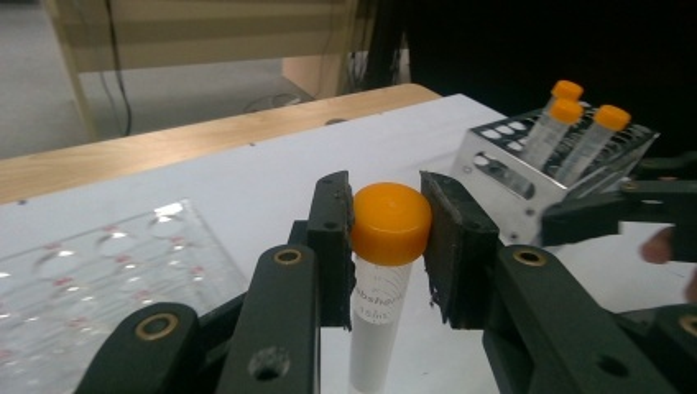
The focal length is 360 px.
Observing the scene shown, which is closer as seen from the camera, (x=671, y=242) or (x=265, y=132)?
(x=671, y=242)

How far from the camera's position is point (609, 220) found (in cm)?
17.9

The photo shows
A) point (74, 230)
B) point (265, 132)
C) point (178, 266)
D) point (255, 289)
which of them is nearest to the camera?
point (255, 289)

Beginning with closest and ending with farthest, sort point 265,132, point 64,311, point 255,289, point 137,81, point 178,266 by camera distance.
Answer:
point 255,289, point 64,311, point 178,266, point 265,132, point 137,81

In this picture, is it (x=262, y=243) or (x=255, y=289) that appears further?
(x=262, y=243)

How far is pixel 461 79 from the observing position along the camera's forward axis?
1.30m

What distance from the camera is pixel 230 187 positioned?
0.33 meters

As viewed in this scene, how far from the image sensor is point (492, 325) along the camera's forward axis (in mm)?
79

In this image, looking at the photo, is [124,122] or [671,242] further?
[124,122]

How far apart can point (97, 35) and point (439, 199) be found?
1.47 m

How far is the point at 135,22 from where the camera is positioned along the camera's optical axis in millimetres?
1209

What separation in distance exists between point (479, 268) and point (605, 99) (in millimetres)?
1083

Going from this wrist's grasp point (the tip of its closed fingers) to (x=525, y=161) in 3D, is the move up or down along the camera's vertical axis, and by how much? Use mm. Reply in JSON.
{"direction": "up", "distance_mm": 33}

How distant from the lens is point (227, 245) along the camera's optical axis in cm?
27.8

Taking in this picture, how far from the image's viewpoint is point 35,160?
1.137 ft

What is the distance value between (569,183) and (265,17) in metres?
1.48

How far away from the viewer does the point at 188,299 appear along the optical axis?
16.0 cm

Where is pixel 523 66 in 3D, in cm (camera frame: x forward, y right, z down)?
(107.4, 53.1, -39.5)

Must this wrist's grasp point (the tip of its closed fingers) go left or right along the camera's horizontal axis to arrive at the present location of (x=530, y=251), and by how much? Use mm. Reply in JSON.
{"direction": "right", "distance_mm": 28}

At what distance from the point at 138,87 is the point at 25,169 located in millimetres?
1867

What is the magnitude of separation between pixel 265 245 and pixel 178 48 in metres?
1.35

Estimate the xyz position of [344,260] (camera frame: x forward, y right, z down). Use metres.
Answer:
(0.080, -0.001, 0.014)

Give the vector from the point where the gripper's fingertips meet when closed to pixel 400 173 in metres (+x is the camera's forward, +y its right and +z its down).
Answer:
(0.284, 0.048, -0.028)

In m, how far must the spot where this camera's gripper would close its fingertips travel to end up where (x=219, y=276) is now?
0.10

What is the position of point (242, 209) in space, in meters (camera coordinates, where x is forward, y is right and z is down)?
(0.312, -0.092, 0.011)

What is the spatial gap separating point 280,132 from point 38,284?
0.34 meters

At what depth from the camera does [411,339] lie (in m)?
0.24
